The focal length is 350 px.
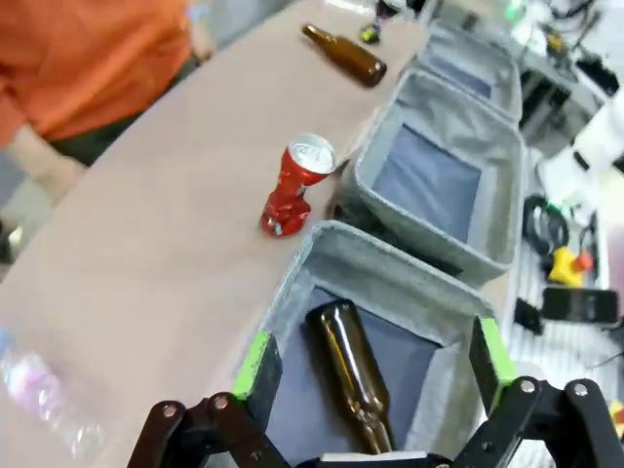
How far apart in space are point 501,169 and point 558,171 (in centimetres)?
35.6

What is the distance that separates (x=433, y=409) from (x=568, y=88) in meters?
1.79

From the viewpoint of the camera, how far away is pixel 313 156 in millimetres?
339

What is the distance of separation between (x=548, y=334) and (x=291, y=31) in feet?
2.70

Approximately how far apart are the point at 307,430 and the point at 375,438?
69mm

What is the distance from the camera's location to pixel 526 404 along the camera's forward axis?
7.5 centimetres

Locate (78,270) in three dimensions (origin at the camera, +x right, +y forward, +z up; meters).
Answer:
(-0.273, 0.350, -0.036)

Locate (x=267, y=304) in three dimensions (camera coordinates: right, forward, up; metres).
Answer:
(-0.049, 0.383, -0.072)

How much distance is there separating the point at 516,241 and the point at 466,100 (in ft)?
0.83

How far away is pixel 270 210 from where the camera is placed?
391mm

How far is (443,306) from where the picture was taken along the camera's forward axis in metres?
0.36

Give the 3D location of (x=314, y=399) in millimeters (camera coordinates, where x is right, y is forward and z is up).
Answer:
(2, 335, -162)

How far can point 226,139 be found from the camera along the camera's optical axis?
480 mm

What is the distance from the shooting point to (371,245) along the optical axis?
341 mm

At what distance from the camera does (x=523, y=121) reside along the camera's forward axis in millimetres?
1750

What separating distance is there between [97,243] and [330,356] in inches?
11.71

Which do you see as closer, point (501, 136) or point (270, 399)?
point (270, 399)

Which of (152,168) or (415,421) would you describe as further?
(152,168)

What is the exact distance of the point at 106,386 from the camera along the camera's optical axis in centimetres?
30.1

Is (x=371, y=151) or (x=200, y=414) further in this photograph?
(x=371, y=151)

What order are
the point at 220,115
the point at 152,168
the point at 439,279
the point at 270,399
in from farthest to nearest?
1. the point at 220,115
2. the point at 152,168
3. the point at 439,279
4. the point at 270,399

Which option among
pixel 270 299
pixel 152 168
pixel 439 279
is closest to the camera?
pixel 439 279

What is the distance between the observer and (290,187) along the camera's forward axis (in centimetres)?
35.6
